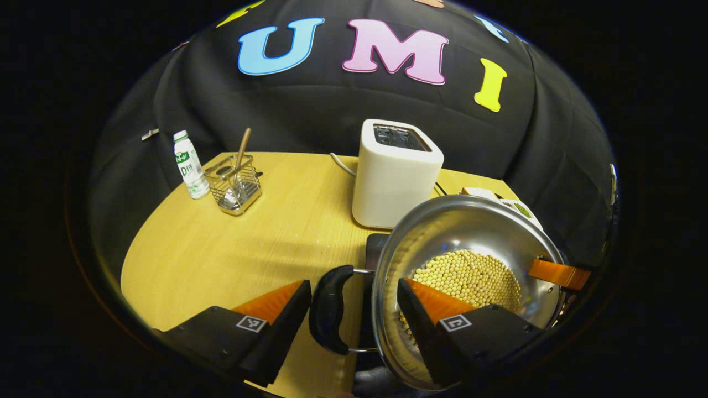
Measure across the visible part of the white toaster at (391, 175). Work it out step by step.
Actual size ≈ 11.9 cm
Opposite edges: (356, 169), (435, 184)
Size in pixels = √((435 − 356)² + (184 − 169)²) = 80 px
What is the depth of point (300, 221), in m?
0.323
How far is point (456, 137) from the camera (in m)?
0.573
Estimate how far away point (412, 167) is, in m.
0.221
